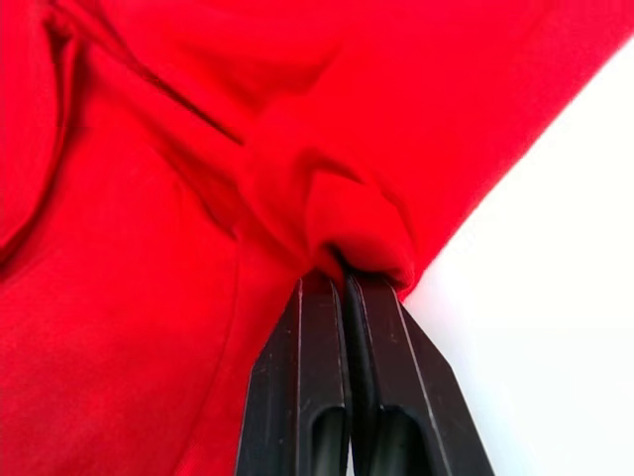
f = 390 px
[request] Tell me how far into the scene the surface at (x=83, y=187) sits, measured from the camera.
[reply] Depth: 12.4 cm.
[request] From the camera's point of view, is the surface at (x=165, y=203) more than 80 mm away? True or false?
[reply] True.
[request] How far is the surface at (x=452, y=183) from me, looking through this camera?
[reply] About 8.5 cm from the camera.
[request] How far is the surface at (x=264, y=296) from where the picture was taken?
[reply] It's about 10.2 cm away.
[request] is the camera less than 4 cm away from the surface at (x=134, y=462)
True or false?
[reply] False.
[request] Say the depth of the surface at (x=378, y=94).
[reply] Close to 8.9 cm.
